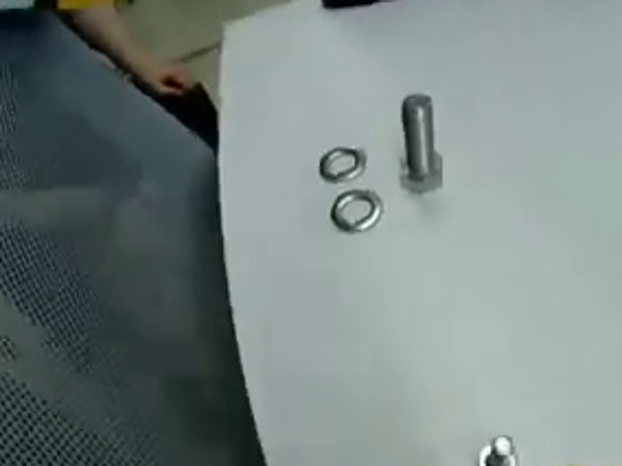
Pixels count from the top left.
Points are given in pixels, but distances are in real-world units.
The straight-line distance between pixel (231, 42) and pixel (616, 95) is 46 centimetres.
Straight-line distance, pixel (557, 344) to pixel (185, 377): 23 centimetres.
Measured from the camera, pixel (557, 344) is 23 centimetres away.
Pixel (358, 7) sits 54 centimetres from the camera.
